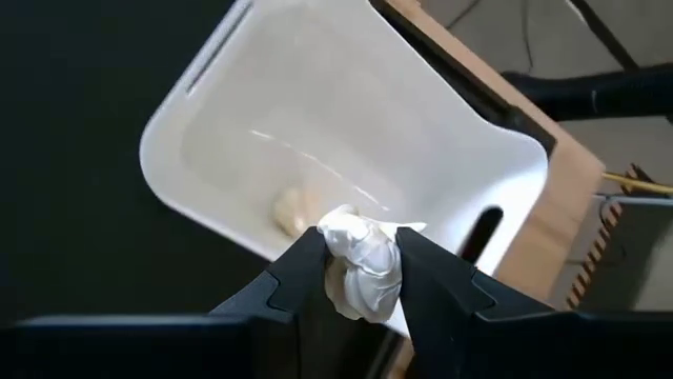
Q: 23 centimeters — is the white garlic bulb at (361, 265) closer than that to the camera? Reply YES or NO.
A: YES
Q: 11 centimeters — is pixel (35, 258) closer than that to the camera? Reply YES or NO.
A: NO
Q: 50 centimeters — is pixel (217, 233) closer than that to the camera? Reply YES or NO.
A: YES
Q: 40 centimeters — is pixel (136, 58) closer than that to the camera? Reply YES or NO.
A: YES
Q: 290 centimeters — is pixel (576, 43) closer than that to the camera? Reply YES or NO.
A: YES
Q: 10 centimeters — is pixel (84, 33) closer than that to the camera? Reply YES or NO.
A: NO
